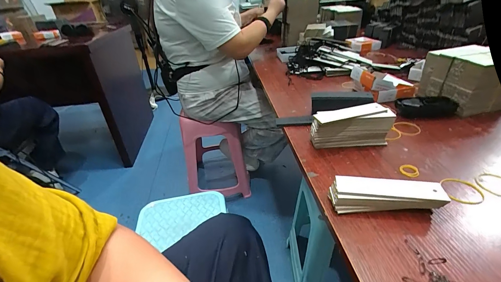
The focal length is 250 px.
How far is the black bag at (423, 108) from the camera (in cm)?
52.1
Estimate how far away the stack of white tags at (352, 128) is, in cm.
43.7
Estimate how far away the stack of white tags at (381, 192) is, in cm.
31.9
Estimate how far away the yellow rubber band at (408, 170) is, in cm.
37.4
